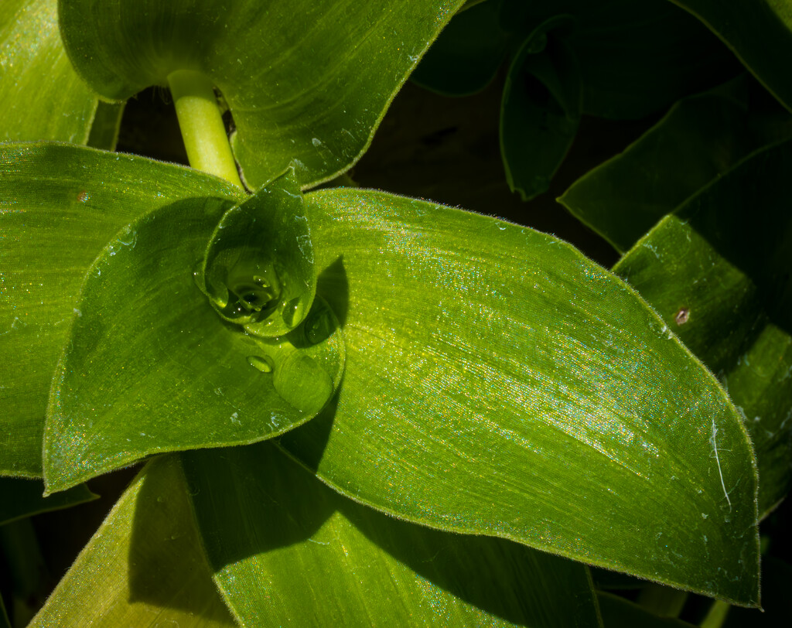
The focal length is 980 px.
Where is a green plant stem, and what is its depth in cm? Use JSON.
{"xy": [202, 125], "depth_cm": 12.8}
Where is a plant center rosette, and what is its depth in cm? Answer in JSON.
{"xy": [194, 336], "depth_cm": 11.0}
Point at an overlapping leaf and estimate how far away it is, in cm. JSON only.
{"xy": [525, 400], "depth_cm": 10.9}
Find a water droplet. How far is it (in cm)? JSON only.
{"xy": [303, 383], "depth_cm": 11.1}
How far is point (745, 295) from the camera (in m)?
0.135
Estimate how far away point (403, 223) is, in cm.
11.4
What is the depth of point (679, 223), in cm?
12.9
